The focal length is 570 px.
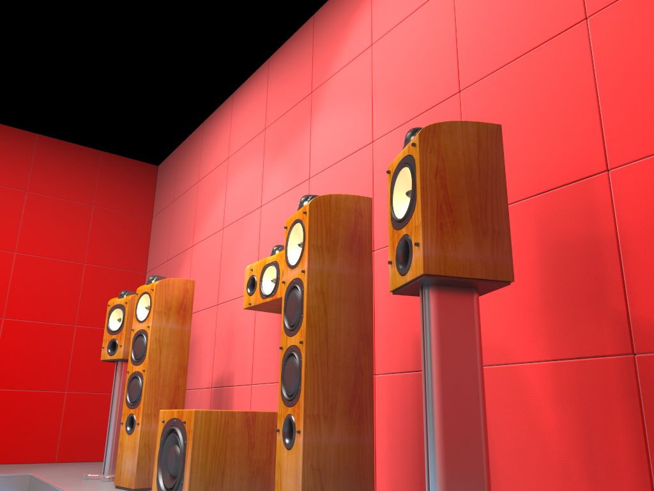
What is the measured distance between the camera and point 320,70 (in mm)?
2989

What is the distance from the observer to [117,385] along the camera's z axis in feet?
10.6

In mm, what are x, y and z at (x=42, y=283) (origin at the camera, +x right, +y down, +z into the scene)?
(-2179, 291, 4338)

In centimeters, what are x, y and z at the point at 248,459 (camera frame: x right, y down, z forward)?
(-29, 80, 210)

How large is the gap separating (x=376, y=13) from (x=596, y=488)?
2.14m

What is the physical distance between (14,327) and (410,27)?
11.6 feet

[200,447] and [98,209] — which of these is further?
[98,209]

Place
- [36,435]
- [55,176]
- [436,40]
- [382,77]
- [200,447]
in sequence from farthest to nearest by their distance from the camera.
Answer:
1. [55,176]
2. [36,435]
3. [382,77]
4. [436,40]
5. [200,447]

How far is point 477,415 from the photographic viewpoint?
1.26 m

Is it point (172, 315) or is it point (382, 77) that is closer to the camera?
point (382, 77)

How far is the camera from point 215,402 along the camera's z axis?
329cm

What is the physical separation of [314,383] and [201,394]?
2044 mm

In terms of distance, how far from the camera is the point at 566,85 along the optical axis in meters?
1.72

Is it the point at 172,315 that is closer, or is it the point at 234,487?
the point at 234,487

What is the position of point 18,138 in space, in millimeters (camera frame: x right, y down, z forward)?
(-2442, -846, 4480)

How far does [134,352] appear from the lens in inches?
114

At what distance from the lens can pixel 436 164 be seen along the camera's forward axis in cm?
133

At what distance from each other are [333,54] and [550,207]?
1.63 metres

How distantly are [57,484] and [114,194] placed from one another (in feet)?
8.58

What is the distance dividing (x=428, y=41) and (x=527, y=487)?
1675 millimetres

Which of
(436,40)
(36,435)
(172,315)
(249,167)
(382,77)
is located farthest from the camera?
(36,435)

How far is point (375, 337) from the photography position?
7.32ft

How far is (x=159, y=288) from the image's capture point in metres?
2.91
